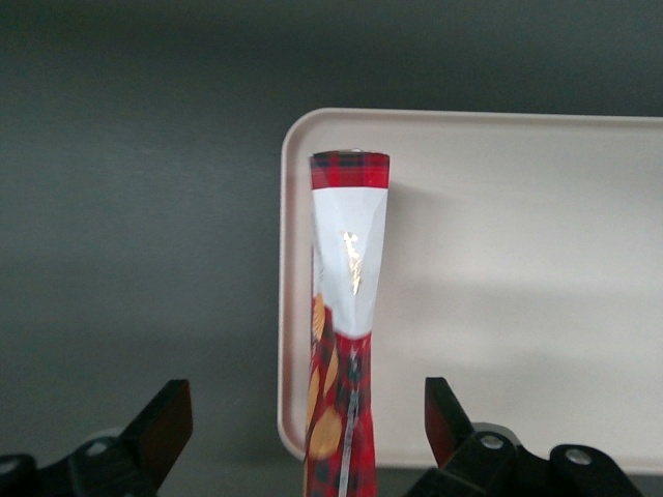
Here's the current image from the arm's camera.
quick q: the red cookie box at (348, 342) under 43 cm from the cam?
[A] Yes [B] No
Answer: A
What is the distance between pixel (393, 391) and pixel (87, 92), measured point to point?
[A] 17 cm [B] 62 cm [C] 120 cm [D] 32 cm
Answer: D
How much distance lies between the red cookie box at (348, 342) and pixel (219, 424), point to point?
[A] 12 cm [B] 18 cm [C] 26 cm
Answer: B
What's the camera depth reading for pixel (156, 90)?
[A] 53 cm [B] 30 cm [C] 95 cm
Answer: B
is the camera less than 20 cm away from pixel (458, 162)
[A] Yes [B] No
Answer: B
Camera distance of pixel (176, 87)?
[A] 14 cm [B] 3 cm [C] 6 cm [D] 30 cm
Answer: D
